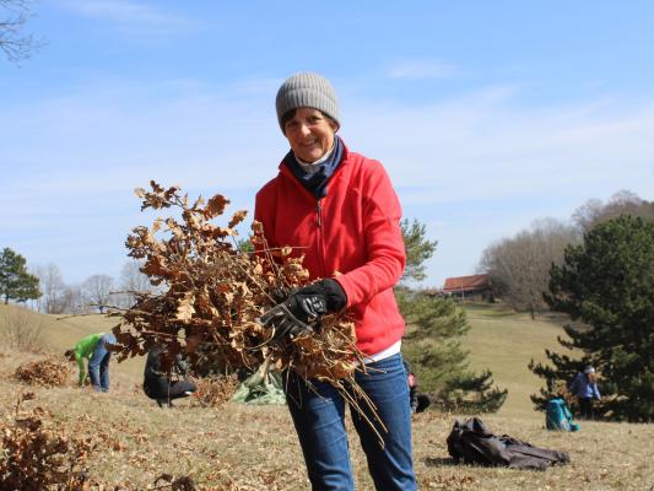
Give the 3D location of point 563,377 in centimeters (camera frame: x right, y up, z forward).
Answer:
(1000, -557, 3290)

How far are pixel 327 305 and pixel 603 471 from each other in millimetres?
7443

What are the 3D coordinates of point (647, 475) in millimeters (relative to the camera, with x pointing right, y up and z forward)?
(3767, -2706, 9174)

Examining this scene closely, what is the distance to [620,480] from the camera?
8.65 m

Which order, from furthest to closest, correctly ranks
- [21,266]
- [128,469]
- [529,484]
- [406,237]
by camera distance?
[21,266]
[406,237]
[529,484]
[128,469]

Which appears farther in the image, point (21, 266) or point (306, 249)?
point (21, 266)

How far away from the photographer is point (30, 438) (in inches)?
137

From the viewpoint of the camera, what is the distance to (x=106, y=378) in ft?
47.1

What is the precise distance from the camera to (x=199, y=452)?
26.3 feet

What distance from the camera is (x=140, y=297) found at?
3.08m

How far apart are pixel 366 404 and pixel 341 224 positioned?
0.74 metres

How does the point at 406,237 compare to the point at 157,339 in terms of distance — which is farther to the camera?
the point at 406,237

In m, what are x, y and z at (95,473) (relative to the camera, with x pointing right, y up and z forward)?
(-1.84, -1.81, 6.16)

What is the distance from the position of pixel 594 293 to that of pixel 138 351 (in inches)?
1369

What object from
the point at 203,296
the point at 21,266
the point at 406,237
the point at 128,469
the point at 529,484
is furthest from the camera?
the point at 21,266

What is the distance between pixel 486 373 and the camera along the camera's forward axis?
132 ft

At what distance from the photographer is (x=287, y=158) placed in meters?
3.30

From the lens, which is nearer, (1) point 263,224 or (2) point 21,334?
(1) point 263,224

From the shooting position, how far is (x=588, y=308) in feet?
111

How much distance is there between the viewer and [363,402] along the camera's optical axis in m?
3.19

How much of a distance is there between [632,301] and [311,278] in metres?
33.2

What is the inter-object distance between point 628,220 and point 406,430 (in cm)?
3793

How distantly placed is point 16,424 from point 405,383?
5.65 feet
